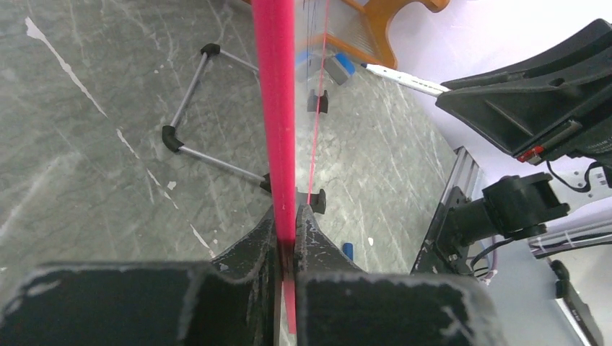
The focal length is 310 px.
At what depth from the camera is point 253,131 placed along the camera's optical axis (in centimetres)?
34.6

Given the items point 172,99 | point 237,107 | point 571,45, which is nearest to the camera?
point 571,45

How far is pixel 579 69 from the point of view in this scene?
0.214 m

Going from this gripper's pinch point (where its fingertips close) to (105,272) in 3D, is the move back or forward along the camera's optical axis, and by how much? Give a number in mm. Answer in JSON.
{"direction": "back", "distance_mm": 114}

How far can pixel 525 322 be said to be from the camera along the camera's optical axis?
55.0cm

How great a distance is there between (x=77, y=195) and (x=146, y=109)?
0.317ft

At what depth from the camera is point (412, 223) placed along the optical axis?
464mm

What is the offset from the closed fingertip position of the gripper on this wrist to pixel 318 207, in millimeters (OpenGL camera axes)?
(21, -19, -198)

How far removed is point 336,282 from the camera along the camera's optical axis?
0.113ft

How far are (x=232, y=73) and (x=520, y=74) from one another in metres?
0.286

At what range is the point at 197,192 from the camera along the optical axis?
0.272 m

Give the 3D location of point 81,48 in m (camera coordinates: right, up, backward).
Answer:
(-0.191, 0.108, -0.263)

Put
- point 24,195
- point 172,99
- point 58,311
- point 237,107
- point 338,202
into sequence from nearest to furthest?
point 58,311 → point 24,195 → point 172,99 → point 237,107 → point 338,202

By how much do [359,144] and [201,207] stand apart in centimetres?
27.4

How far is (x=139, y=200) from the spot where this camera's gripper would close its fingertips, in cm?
15.2

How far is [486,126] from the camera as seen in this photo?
0.257 meters

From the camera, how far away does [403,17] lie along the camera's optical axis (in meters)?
0.690

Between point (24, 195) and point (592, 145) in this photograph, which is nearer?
point (24, 195)

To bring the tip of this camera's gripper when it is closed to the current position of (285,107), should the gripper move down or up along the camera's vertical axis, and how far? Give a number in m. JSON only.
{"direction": "up", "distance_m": 0.032}

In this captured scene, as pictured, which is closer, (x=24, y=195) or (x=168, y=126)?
(x=24, y=195)

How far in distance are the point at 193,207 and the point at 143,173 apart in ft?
0.155

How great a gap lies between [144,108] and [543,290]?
0.826m

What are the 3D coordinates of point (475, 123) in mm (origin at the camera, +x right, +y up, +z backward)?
(142, 43, -259)

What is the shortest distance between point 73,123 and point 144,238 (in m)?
0.104

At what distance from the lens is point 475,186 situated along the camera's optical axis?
2.238 ft

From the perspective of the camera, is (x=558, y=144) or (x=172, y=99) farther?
(x=172, y=99)

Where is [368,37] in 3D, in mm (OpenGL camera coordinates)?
(129, 281, -633)
